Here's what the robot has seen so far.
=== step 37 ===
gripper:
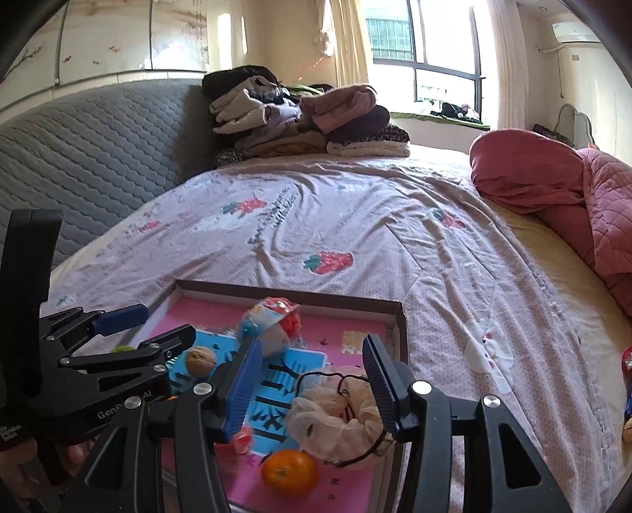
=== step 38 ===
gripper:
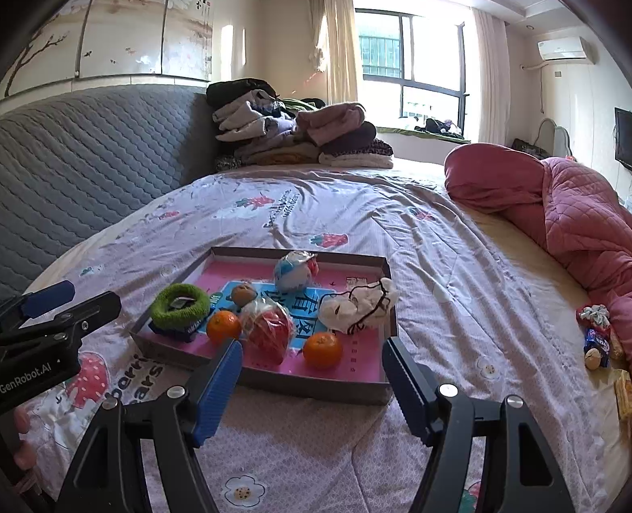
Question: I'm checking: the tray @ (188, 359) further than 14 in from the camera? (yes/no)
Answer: No.

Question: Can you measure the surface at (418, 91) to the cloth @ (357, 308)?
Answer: About 142.6 in.

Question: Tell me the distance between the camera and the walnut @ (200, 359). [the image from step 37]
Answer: About 7.8 in.

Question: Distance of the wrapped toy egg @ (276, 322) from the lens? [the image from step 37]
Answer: About 8.1 in.

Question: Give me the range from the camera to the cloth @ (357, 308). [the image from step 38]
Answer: About 9.3 in.

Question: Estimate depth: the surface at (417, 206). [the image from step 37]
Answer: About 19.3 in.

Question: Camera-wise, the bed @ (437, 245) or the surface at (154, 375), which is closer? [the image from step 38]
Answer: The surface at (154, 375).

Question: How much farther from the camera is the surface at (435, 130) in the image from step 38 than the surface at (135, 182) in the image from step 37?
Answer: 67.6 in.

